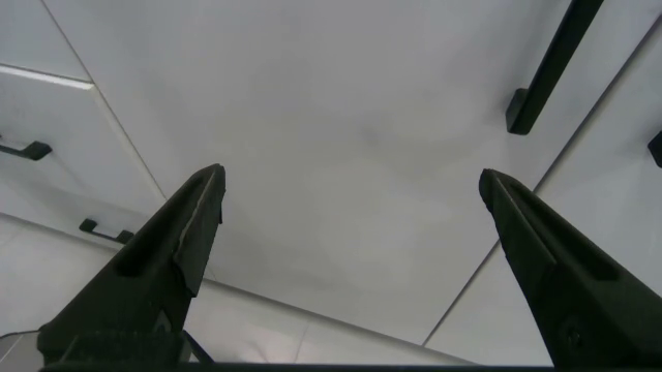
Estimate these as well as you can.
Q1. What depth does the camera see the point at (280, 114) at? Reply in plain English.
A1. The point at (280, 114) has a depth from the camera of 0.285 m.

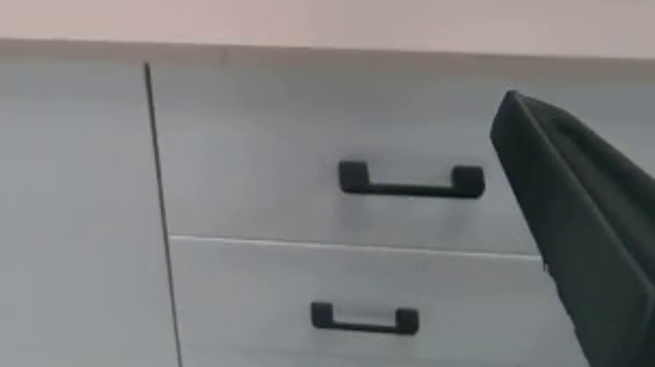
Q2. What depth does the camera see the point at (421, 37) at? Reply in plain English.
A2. The point at (421, 37) has a depth from the camera of 0.427 m.

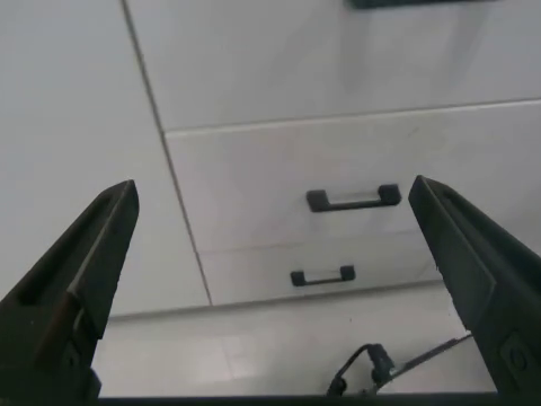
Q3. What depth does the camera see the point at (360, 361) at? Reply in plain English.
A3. The point at (360, 361) has a depth from the camera of 0.694 m.

